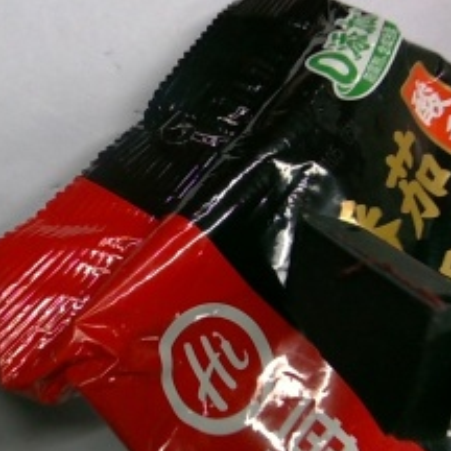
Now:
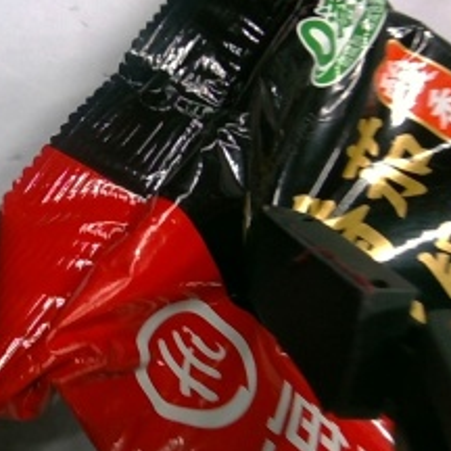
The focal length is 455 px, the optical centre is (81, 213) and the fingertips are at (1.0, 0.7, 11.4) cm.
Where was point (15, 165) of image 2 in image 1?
[53, 192]
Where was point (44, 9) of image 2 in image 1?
[82, 55]
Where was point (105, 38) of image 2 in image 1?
[136, 78]
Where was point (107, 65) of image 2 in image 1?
[138, 103]
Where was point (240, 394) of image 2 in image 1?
[251, 403]
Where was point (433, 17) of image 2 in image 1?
out of view
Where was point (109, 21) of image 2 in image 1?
[140, 63]
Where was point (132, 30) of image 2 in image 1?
[160, 72]
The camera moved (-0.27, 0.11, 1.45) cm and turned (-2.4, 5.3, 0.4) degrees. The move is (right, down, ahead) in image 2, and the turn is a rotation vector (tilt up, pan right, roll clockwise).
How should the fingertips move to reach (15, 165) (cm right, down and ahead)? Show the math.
Same point in image 1: (53, 192)
Lens distortion: small, but the point shifts too little to triangulate reliably
Depth by eye ≈ 11.9 cm
Right of the camera = (x - centre x) * depth / focal length = (15 - 81) * 11.9 / 455 = -1.7 cm
Down from the camera = (y - centre y) * depth / focal length = (165 - 213) * 11.9 / 455 = -1.3 cm
Offset = (right, down, depth) - fingertips = (-1.7, -1.3, 11.9) - (1.0, 0.7, 11.4) = (-2.7, -2.0, 0.5) cm
Would closing now pinch that exact spot? maybe
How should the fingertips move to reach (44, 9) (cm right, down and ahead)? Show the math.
Same point in image 1: (82, 55)
Lens distortion: small
With the camera's turn undone = (82, 55) rotated by (2.4, -5.3, -0.4) degrees = (38, 33)
Parallax in y = 33 - 9 = 24 px
Pixels from centre = 33 - 213 = -180 px
Depth = (focal length * move down - pixels from centre * move ahead) / parallax = (455 * 0.11 - (-180) * 1.45) / 24 = (50.05 - (-261)) / 24 = 311.05 / 24 = 13.0 cm
Right of the camera = (x - centre x) * depth / focal length = (44 - 81) * 13.0 / 455 = -1.1 cm
Down from the camera = (y - centre y) * depth / focal length = (9 - 213) * 13.0 / 455 = -5.8 cm
Offset = (right, down, depth) - fingertips = (-1.1, -5.8, 13.0) - (1.0, 0.7, 11.4) = (-2.1, -6.5, 1.6) cm
Would closing now pinch that exact spot? no
